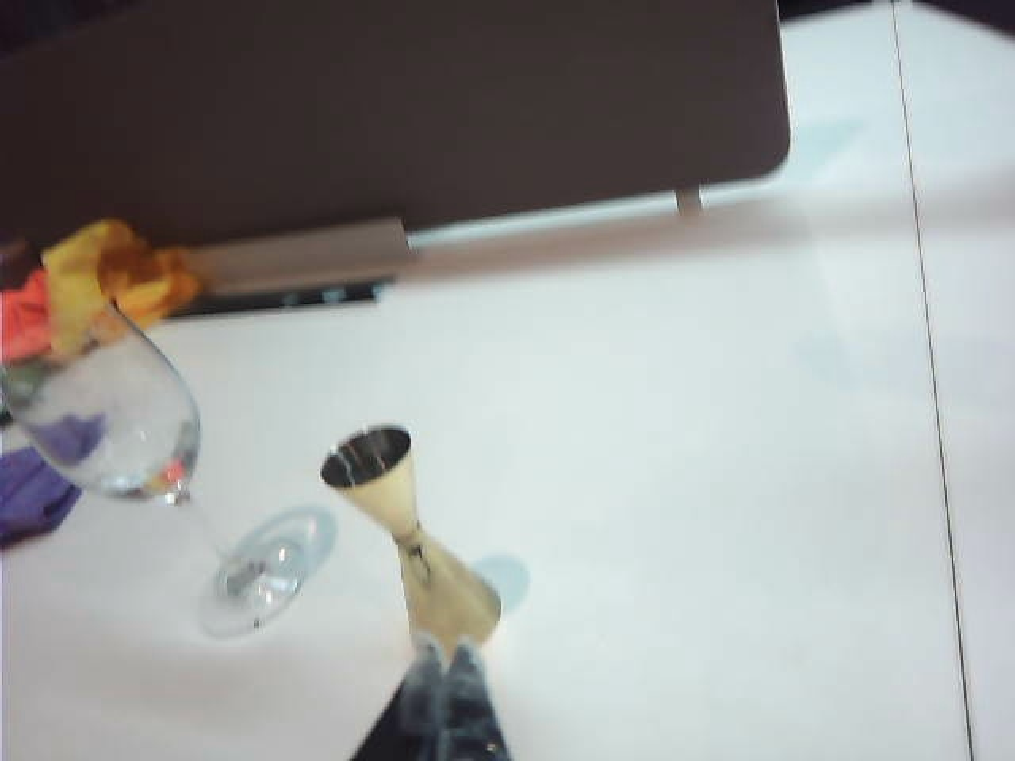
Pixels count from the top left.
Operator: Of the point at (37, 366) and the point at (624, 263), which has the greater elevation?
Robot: the point at (37, 366)
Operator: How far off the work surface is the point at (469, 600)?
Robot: about 21 millimetres
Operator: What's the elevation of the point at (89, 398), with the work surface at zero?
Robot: about 170 millimetres
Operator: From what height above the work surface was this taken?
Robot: about 302 millimetres
